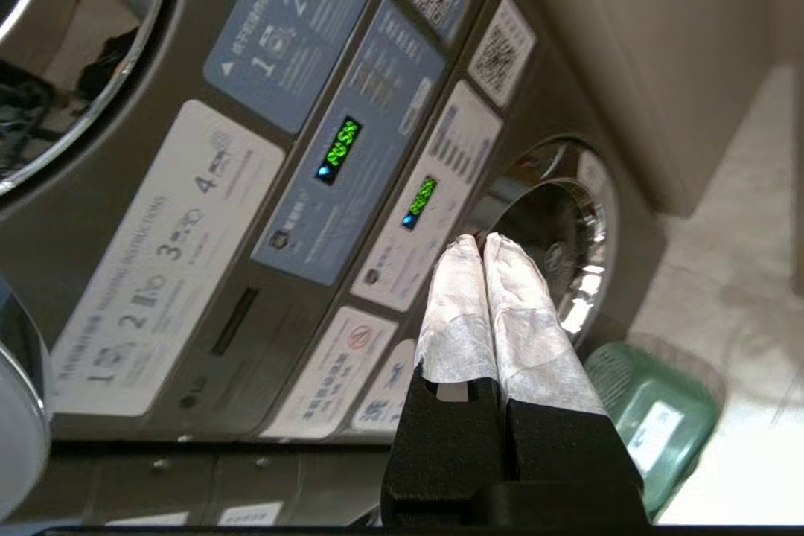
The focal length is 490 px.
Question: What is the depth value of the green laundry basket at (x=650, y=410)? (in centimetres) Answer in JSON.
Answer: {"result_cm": 117.2}

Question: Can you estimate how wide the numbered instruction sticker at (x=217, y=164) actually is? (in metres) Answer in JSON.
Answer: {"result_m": 0.091}

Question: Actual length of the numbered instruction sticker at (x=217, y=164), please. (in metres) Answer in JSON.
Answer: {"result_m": 0.279}

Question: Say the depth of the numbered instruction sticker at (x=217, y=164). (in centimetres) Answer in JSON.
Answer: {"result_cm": 41.0}

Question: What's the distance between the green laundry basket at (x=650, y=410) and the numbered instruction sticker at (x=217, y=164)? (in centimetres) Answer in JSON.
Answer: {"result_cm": 111.3}

